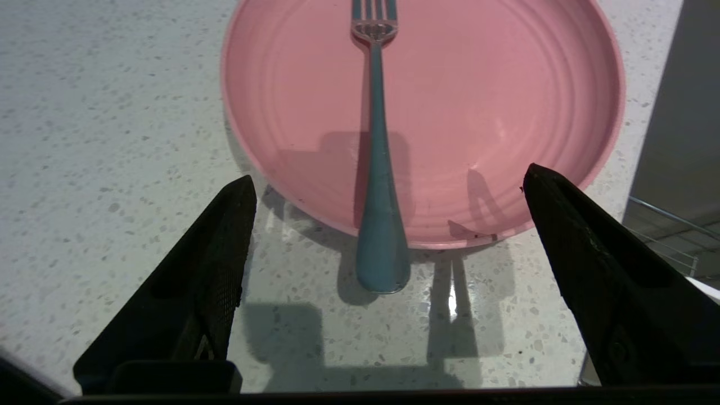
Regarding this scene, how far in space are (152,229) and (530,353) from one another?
0.612ft

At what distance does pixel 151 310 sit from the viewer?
0.255 feet

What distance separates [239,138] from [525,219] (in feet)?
0.426

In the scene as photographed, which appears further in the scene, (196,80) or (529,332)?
(196,80)

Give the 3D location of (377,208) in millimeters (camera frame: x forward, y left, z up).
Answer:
(153, -8, 0)

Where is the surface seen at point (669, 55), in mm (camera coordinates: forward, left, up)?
(213, -184, 89)

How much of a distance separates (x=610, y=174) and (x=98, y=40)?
11.74 inches

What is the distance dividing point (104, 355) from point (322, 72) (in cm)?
17.2

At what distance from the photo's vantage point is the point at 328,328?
0.544 ft

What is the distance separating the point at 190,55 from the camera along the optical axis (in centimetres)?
21.3

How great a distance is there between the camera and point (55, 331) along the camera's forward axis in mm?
165

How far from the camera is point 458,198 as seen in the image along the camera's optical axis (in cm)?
18.0

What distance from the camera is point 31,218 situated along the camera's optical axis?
7.17 inches

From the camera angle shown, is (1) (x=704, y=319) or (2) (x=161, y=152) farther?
(2) (x=161, y=152)

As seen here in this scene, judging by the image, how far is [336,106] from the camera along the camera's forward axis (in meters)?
0.197

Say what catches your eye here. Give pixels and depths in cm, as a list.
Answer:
- fork (377,185): 15.9 cm
- pink plate (505,112): 19.6 cm
- counter (112,112): 20.1 cm

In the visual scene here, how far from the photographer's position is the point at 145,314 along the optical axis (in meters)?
0.077

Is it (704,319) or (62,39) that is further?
(62,39)
